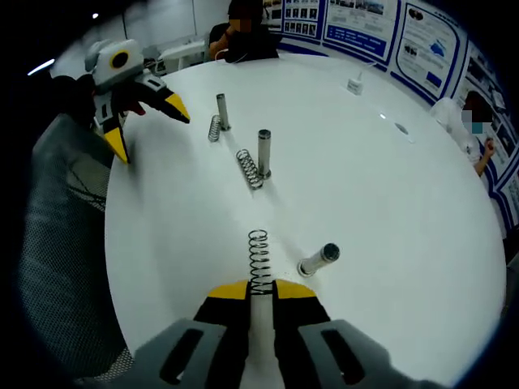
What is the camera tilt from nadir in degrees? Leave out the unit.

33

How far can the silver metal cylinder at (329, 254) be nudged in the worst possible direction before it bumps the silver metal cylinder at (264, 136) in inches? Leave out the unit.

4

